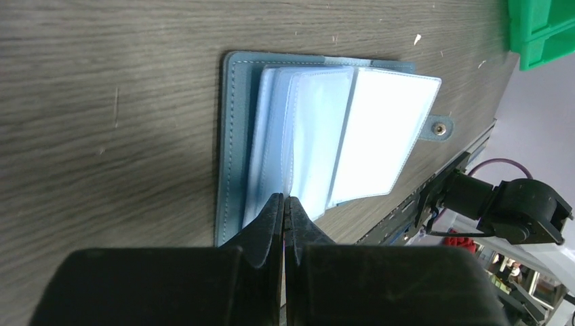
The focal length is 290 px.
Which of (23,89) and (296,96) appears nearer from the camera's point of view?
(23,89)

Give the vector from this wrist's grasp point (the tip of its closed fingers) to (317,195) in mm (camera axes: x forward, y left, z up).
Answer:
(31, -21, -1)

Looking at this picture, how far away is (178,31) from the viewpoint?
9.5cm

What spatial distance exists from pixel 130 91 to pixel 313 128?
0.087 m

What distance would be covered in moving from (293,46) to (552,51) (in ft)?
1.721

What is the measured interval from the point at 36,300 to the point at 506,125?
81.3 cm

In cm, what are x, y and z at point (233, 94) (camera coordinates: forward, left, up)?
(11.8, 2.2, 2.8)

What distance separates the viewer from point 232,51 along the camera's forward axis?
0.112 m

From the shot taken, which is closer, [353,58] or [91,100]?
[91,100]

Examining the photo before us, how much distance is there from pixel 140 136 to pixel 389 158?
177mm

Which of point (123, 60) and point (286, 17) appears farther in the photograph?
point (286, 17)

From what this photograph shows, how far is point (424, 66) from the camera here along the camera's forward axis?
253 millimetres

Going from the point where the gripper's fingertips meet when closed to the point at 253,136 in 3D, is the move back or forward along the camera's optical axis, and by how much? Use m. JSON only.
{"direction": "back", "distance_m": 0.018}

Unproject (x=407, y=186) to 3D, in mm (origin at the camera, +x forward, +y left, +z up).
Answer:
(353, -145, -26)

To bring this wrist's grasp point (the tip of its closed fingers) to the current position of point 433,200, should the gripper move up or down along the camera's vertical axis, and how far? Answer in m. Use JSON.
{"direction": "down", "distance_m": 0.036}

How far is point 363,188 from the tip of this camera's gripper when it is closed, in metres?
0.089

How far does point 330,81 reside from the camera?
146 millimetres

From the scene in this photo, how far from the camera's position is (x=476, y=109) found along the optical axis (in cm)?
46.9

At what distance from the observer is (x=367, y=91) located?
0.172 m

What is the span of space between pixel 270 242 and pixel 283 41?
0.089 metres

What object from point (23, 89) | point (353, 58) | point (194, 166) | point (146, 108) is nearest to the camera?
point (23, 89)

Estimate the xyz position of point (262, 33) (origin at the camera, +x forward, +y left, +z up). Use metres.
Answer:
(0.119, 0.010, 0.054)

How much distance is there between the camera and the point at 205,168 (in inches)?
4.89

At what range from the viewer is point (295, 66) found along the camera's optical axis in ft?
0.442

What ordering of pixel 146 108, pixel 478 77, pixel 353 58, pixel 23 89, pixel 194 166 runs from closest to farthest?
pixel 23 89, pixel 146 108, pixel 194 166, pixel 353 58, pixel 478 77

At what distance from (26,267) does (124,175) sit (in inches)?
1.53

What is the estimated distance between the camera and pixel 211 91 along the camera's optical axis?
0.369ft
